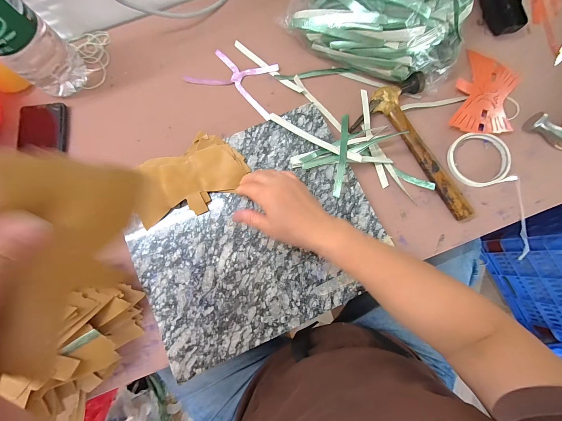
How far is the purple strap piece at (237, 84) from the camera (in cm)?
41.1
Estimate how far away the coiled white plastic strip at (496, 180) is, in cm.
35.9
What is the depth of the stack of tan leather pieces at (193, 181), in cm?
35.1
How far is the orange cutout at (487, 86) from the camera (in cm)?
39.4
